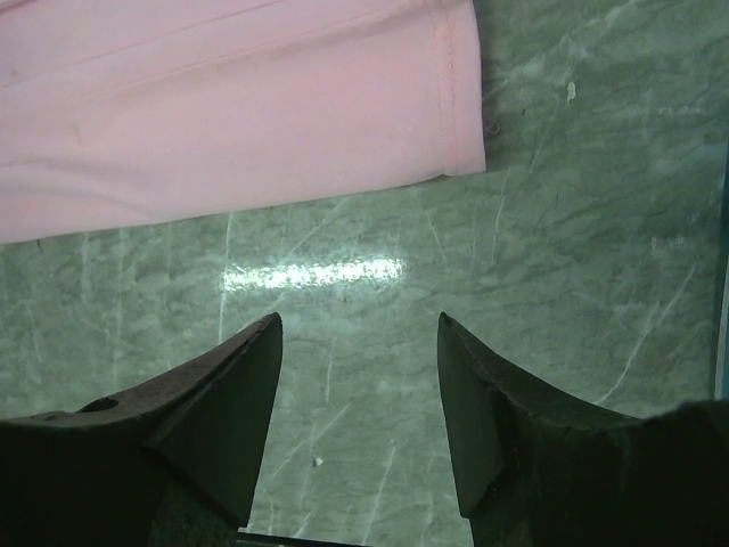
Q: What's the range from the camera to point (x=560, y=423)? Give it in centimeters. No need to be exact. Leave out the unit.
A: 6
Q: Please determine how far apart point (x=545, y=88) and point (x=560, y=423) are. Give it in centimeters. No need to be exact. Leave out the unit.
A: 18
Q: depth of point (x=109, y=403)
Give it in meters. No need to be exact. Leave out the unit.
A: 0.08
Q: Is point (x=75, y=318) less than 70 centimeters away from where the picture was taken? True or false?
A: True
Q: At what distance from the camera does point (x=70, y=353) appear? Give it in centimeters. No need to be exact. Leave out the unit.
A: 33
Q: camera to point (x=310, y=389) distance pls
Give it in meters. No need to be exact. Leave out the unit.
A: 0.28
